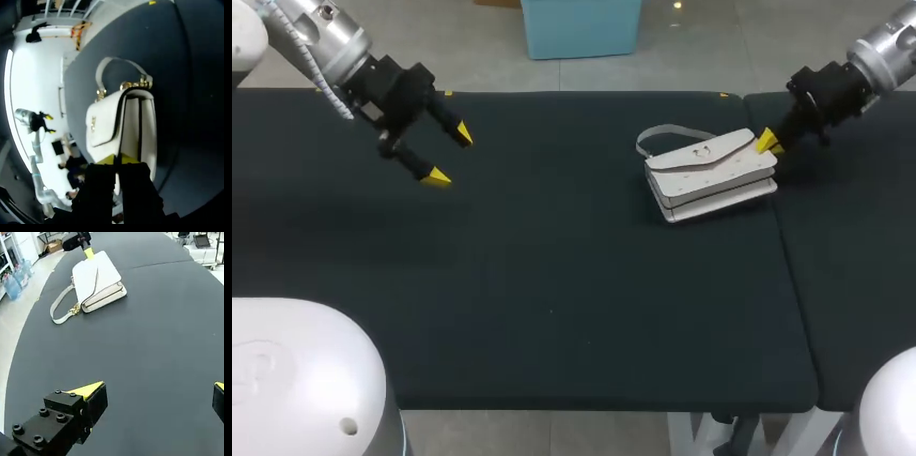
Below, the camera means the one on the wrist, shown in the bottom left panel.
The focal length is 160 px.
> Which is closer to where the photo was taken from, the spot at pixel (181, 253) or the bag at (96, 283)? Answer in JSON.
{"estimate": "bag at (96, 283)"}
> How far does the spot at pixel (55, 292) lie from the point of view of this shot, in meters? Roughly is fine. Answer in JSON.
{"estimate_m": 0.59}
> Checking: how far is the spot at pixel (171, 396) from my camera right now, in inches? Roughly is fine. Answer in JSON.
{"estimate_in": 10}
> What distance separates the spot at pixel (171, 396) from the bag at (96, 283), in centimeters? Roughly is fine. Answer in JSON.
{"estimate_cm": 35}
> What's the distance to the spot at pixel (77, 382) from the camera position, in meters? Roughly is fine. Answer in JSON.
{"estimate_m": 0.32}
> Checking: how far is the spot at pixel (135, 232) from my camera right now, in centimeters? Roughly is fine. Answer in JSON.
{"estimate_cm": 94}
